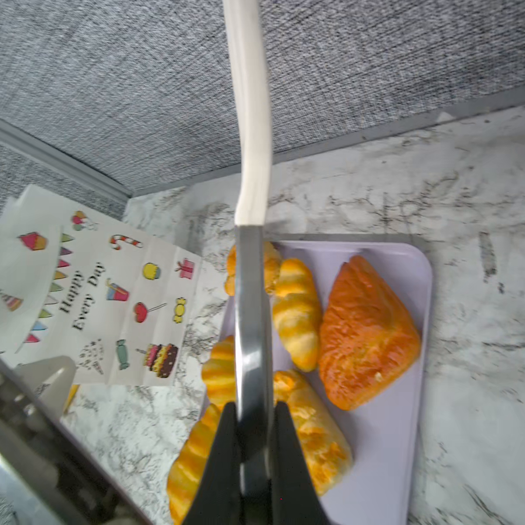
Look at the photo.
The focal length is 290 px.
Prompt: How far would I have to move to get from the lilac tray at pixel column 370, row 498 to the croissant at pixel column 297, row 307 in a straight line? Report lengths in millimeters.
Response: Best guess: 178 mm.

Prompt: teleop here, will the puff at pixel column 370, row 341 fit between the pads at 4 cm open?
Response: No.

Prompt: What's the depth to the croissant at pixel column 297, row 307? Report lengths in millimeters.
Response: The depth is 341 mm.

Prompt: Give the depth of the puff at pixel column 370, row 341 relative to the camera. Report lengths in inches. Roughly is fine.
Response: 11 in, roughly.

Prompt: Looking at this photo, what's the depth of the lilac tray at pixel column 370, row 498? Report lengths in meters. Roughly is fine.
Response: Around 0.27 m.

